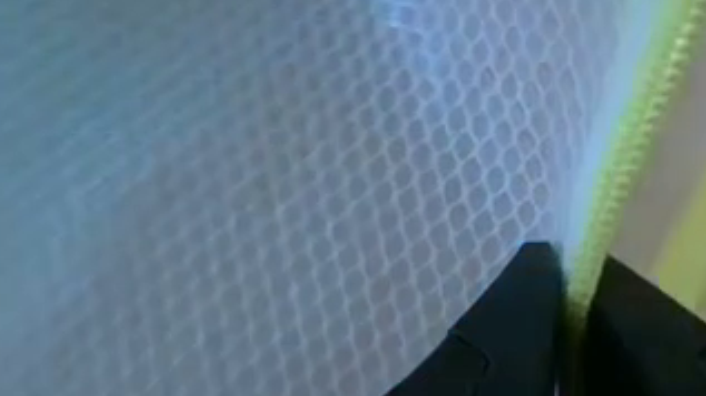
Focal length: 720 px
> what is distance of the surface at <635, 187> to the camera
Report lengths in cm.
Roughly 21.4 cm.
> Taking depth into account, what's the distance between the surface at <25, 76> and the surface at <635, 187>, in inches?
Somewhere around 6.6 in.
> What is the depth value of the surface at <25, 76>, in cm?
Its depth is about 18.6 cm.
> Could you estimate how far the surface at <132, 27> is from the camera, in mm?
Roughly 194 mm.
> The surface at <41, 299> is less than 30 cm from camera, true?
Yes
